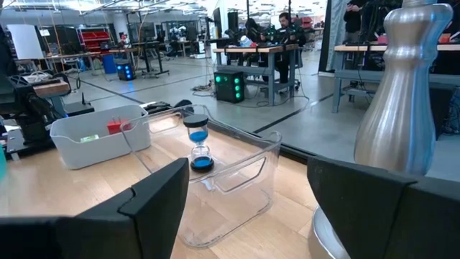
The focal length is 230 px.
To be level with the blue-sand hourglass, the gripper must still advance 287 mm.
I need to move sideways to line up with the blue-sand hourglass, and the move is 69 mm left.
